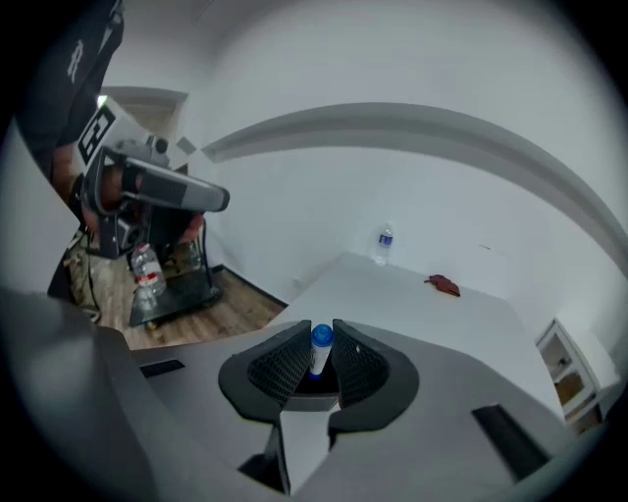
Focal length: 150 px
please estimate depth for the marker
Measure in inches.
about 3.9 in
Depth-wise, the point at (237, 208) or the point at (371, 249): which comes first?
the point at (371, 249)
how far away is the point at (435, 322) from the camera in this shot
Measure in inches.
about 15.0 in
